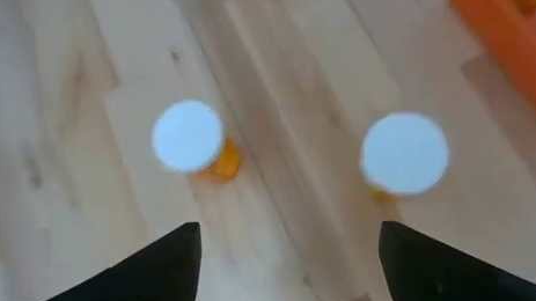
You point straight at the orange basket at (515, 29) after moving 14 centimetres right and 6 centimetres up.
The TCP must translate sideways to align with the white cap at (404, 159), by 7 centimetres right.
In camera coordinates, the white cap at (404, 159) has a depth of 20 centimetres.
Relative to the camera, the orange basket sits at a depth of 22 centimetres.
